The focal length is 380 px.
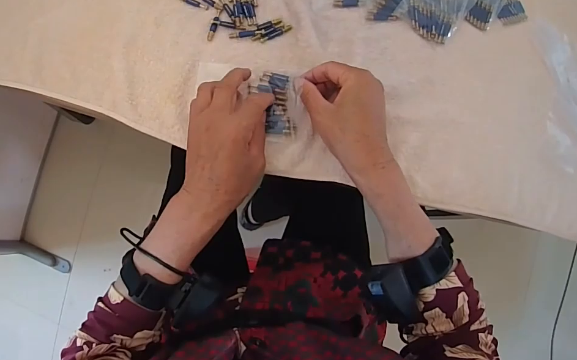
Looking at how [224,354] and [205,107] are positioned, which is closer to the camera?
[224,354]

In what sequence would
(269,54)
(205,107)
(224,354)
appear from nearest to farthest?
(224,354) < (205,107) < (269,54)

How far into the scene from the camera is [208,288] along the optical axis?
363mm

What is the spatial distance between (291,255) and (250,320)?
16.7 centimetres

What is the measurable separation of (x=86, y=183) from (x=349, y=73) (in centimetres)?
105.2

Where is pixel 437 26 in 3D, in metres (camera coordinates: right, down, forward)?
(0.190, -0.179, 0.411)

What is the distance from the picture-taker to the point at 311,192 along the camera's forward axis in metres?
0.652

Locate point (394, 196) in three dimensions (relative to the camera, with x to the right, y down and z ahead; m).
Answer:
(0.094, 0.017, 0.326)

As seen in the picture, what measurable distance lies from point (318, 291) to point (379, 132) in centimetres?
26.6

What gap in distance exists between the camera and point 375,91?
1.101ft

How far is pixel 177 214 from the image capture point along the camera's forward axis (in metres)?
0.336

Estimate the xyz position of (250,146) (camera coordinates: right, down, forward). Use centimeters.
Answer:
(-3.4, -3.0, 34.2)

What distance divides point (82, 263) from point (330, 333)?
95.4 centimetres

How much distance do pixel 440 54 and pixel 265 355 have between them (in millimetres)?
382

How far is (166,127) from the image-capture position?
1.216 ft

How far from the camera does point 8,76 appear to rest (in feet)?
1.159

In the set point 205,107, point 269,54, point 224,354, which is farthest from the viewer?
point 269,54

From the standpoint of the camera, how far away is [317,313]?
0.471 m

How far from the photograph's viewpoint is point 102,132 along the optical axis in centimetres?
112.4

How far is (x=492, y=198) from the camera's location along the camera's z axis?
1.323ft

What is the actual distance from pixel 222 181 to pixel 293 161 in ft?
0.272
